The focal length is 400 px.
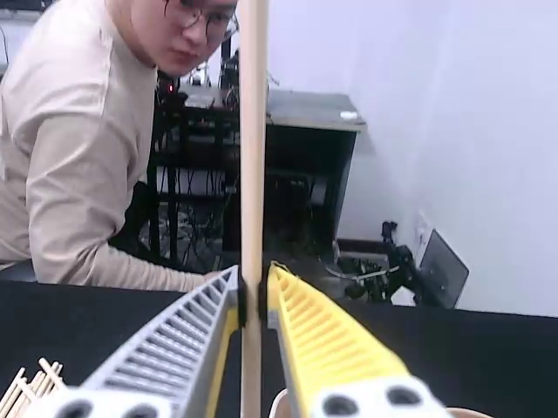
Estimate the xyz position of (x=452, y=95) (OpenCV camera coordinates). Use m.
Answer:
(0.670, -0.397, 1.449)

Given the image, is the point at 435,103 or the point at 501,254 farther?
the point at 435,103

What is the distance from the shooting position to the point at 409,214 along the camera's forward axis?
5.766ft

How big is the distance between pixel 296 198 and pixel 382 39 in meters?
0.762

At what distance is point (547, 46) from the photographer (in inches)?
39.86

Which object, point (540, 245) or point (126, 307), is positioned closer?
point (126, 307)

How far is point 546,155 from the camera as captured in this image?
100.1cm

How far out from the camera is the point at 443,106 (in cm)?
150.9

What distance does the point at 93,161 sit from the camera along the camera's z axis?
61.4cm

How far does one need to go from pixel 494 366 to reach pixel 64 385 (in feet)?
1.626

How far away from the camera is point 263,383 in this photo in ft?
1.437

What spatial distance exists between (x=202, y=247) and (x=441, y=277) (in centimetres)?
97.4

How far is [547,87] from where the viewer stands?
3.297 feet

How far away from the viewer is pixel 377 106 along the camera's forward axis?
1.710m

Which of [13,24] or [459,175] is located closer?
[459,175]

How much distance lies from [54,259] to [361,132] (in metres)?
1.428

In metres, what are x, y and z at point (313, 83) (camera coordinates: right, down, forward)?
(0.198, -0.542, 1.773)

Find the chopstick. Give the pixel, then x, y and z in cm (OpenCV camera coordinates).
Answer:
[251,174], at (-0.5, -0.9, 11.9)
